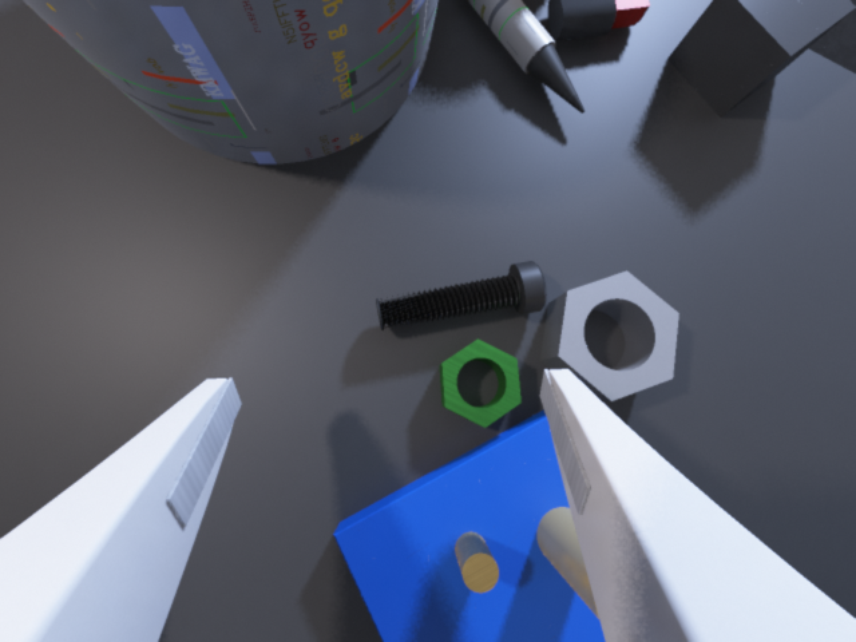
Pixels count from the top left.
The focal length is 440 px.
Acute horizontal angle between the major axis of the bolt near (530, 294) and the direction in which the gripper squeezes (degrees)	10
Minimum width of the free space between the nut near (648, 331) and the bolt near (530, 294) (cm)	0.4
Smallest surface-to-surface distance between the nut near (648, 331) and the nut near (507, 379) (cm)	1.2
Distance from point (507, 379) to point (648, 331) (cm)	5.1
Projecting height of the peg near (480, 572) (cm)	1.9
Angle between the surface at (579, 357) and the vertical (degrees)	90
